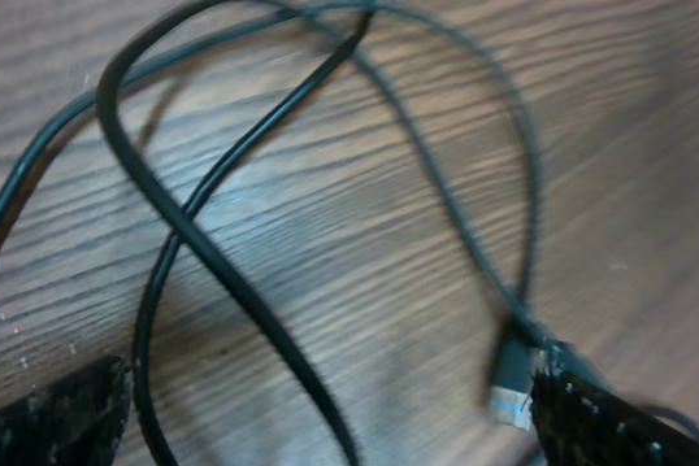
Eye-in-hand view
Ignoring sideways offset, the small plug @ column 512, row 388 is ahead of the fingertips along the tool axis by 5 cm.
